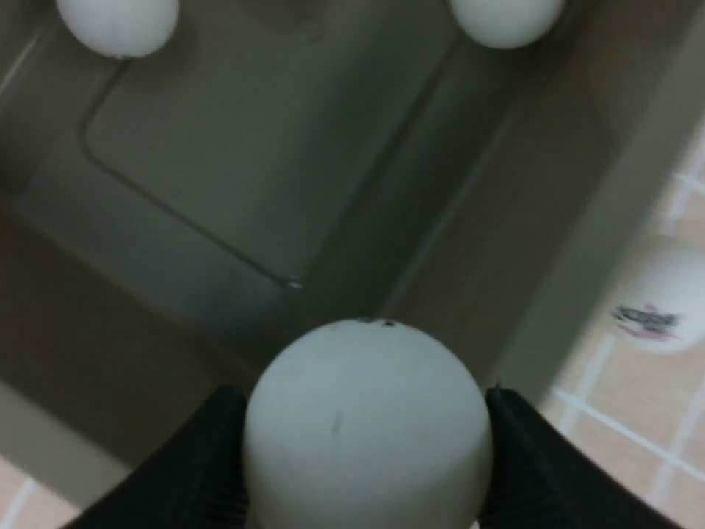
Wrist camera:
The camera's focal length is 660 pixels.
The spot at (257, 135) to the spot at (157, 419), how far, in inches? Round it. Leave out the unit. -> 4
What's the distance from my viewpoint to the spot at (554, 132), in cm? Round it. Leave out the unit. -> 21
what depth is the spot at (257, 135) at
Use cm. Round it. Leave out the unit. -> 24
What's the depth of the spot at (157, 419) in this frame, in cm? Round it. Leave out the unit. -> 17
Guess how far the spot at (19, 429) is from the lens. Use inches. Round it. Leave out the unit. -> 6
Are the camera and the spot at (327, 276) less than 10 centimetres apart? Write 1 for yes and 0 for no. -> 0
